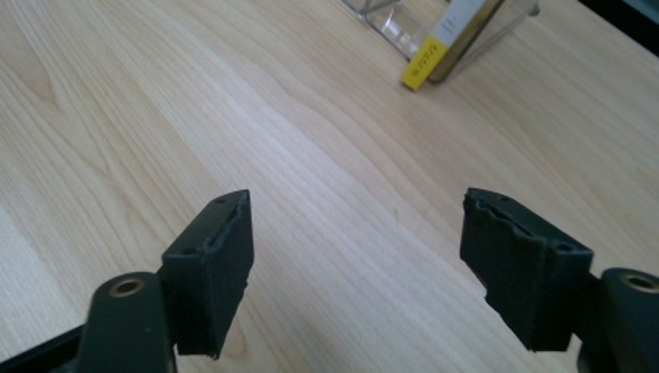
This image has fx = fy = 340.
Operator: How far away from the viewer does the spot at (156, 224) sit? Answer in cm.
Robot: 15.3 centimetres.
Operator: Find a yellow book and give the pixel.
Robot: (443, 42)
